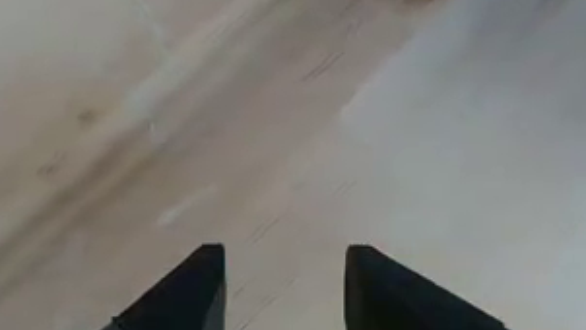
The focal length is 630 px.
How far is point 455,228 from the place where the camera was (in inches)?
8.01

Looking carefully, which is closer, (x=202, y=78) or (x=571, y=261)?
(x=202, y=78)

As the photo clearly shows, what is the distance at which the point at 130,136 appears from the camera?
6.24 inches

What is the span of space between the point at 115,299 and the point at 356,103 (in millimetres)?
87

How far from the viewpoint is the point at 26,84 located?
146 mm

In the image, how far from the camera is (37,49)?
147 millimetres

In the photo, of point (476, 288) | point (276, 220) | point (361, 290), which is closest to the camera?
point (361, 290)

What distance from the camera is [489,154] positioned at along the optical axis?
206 mm

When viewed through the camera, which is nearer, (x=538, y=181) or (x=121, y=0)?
(x=121, y=0)

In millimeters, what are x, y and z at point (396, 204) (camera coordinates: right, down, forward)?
(30, 12, 194)

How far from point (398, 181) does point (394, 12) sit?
0.05m

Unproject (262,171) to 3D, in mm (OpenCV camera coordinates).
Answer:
(-9, 2, 175)

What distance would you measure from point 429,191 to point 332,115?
0.04m

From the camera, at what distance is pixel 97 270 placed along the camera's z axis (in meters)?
0.16

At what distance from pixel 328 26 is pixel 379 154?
1.59 inches

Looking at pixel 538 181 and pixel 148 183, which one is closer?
pixel 148 183

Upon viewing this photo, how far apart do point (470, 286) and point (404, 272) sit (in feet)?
0.40

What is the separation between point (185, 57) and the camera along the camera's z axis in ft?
0.53

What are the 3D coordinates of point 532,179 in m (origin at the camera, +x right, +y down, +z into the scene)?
(0.076, 0.005, 0.214)

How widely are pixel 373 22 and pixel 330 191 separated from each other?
5.0 cm

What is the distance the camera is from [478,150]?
204mm

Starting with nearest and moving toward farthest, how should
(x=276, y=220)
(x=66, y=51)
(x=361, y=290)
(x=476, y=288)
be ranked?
(x=361, y=290) < (x=66, y=51) < (x=276, y=220) < (x=476, y=288)

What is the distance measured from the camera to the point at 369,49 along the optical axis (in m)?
0.18
